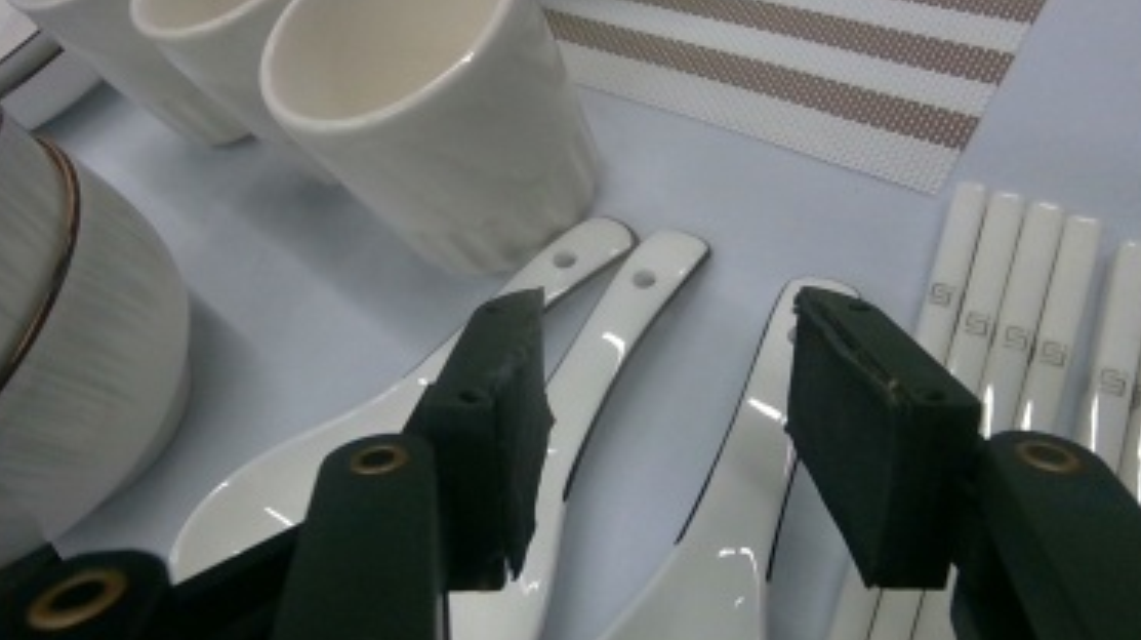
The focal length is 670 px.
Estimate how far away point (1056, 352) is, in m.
0.13
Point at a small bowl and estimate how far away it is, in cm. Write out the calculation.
Position in the image: (72, 426)
Edges: (31, 550), (135, 209)
Size in pixels = sqrt((135 - 31)^2 + (550 - 209)^2) = 357 px
Actual size ≈ 8.5 cm
Depth = focal length * actual size / size in pixels = 670 * 8.5 / 357 = 16.0 cm
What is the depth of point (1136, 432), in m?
0.13
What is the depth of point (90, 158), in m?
0.27
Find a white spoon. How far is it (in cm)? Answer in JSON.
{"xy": [256, 500], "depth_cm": 15.9}
